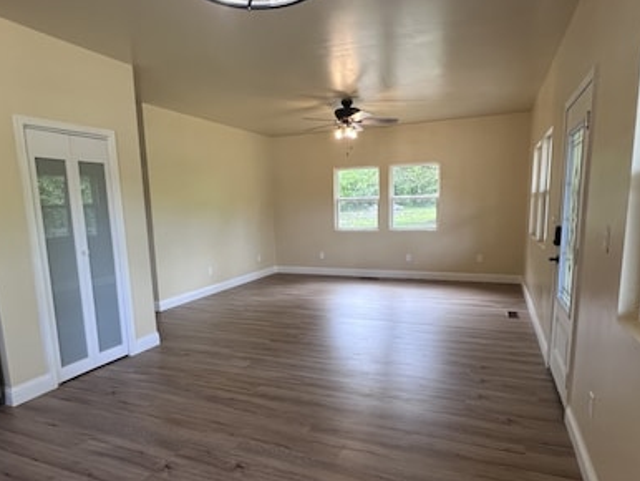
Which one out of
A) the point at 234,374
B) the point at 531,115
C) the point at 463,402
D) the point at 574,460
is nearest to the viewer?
the point at 574,460

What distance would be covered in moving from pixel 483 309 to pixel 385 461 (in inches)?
145

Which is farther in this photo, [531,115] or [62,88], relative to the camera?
[531,115]

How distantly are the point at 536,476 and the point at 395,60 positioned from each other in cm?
346

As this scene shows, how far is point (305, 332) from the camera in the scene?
4.74m

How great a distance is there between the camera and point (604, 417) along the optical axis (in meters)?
2.00

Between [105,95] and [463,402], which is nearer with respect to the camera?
[463,402]

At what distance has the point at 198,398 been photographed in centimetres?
315

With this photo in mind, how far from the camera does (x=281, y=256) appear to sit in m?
8.73

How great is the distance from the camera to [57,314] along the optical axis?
133 inches

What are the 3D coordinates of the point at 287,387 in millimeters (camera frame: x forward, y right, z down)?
(3318, -261, 1161)

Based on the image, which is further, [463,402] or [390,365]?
[390,365]

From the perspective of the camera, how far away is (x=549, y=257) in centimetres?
394

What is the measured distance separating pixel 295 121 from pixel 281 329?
3521 millimetres

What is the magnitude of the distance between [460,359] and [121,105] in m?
3.80

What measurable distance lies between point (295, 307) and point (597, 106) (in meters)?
4.21

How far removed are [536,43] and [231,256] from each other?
5.22m

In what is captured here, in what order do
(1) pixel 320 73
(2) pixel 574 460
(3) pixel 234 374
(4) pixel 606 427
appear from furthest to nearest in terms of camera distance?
(1) pixel 320 73, (3) pixel 234 374, (2) pixel 574 460, (4) pixel 606 427

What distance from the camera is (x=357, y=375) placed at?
3524 millimetres

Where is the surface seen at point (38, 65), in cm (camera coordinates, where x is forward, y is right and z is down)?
(324, -209, -128)

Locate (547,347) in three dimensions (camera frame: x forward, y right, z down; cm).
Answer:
(374, 192, 93)

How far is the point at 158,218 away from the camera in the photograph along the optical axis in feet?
19.1

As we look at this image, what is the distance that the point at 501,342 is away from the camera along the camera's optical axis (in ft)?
14.1
